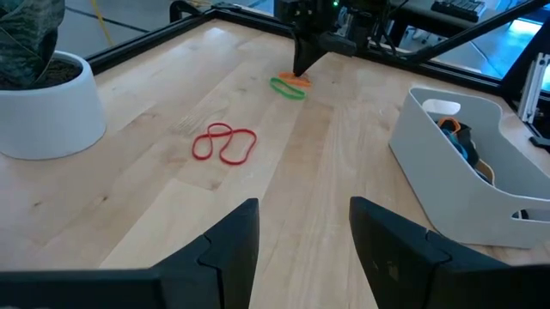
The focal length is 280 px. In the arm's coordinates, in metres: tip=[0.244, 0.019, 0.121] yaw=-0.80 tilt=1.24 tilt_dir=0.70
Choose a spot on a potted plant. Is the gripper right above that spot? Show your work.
Potted plant: pixel (52, 116)
Spot straight below the gripper: below the image
Gap right in the image ≈ -0.200 m
Gap up in the image ≈ 0.143 m
Image right, in the arm's axes = (cos(yaw), sin(yaw)) = (cos(-0.80), sin(-0.80)) = (0.697, -0.717)
Image up, in the arm's axes = (-sin(yaw), cos(yaw)) = (0.717, 0.697)
Move = gap right · image right + gap up · image up = -0.200 · (0.697, -0.717) + 0.143 · (0.717, 0.697) = (-0.037, 0.243) m
Goal = tip + move = (0.244, 0.019) + (-0.037, 0.243) = (0.207, 0.262) m
Length of the move = √((-0.037)² + 0.243²) = 0.246 m
Lined up (within 0.02 m)? 0.246 ≥ 0.02, so no
